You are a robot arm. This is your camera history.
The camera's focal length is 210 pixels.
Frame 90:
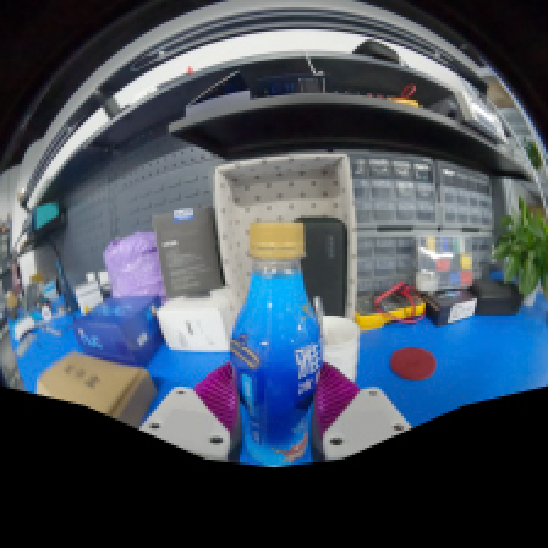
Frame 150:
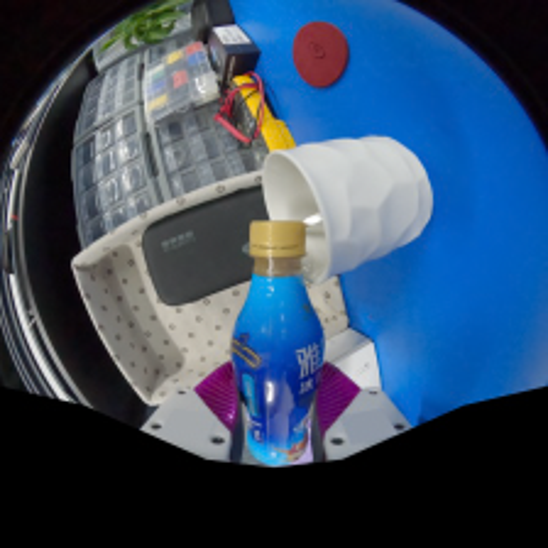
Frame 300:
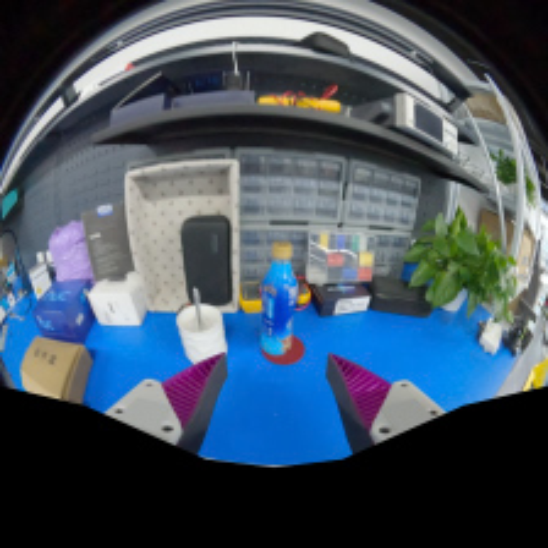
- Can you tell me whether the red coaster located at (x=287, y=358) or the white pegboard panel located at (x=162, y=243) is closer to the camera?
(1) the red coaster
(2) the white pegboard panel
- 1
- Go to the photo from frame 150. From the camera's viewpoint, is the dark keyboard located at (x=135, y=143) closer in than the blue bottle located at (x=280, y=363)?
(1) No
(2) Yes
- 1
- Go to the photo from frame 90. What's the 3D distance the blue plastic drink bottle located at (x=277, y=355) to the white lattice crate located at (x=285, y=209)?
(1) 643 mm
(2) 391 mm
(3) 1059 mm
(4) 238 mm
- 2
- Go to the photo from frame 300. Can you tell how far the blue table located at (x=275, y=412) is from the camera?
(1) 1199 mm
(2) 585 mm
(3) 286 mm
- 3
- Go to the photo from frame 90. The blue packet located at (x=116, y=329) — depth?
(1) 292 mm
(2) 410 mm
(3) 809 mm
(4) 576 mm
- 1
